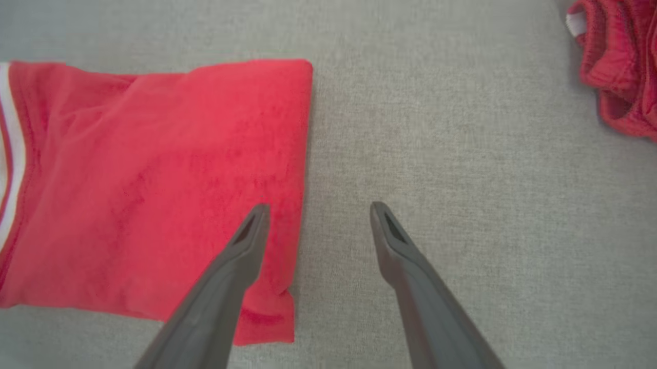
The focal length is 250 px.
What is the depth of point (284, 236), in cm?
13.9
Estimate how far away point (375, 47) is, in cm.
17.6
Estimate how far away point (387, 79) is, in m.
0.17
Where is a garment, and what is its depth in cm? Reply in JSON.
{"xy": [145, 157], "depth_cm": 14.1}
